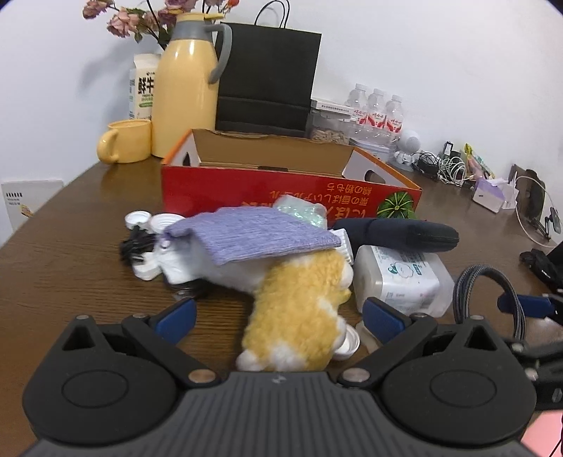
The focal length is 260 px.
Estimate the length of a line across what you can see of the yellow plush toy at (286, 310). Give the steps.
Physical span: about 5.1 cm
Edges: (254, 306), (341, 317)
Apparent span = sqrt((341 - 254)^2 + (317 - 306)^2) = 88 px
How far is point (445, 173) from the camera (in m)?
0.758
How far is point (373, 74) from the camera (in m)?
0.653
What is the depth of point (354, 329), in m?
0.189
